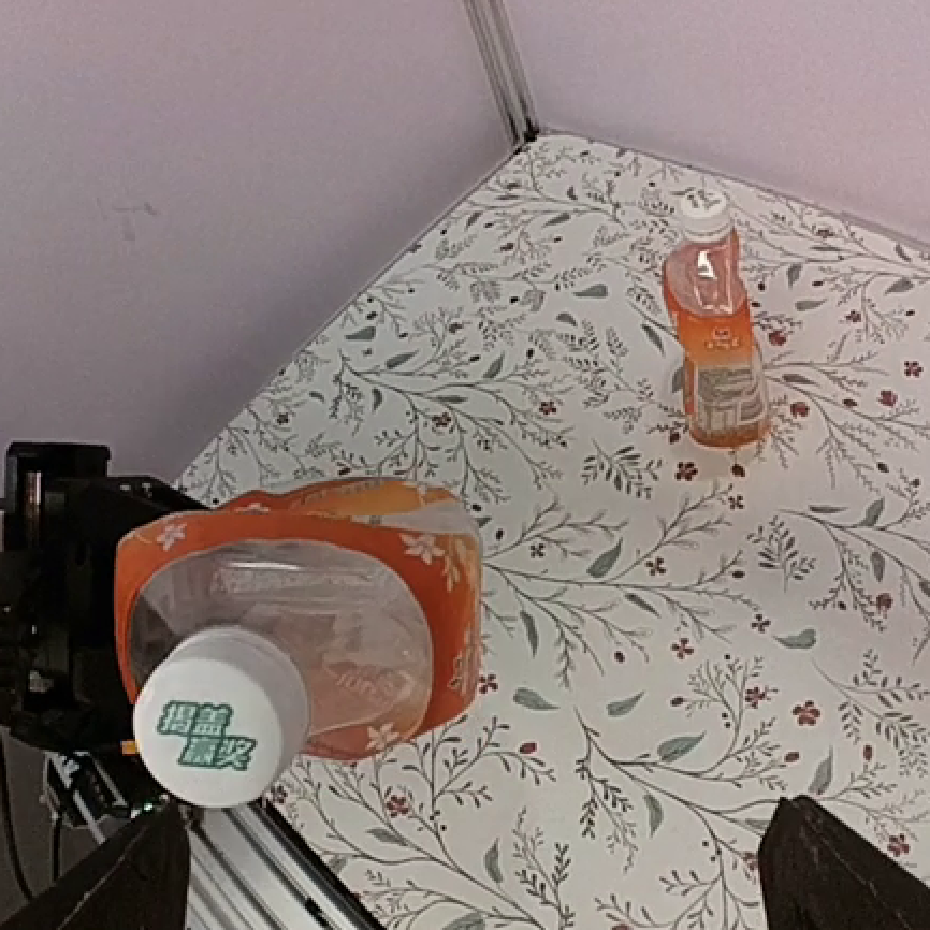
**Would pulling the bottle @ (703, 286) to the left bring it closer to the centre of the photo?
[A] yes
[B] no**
[A]

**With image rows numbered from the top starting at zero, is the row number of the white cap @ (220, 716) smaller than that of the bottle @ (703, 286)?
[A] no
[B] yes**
[A]

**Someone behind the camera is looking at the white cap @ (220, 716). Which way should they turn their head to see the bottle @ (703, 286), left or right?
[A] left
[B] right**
[B]

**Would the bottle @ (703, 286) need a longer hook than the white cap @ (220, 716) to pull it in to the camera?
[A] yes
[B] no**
[A]

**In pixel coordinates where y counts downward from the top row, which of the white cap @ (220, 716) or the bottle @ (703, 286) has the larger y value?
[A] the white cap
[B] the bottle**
[A]

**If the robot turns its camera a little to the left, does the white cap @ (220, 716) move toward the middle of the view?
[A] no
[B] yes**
[B]

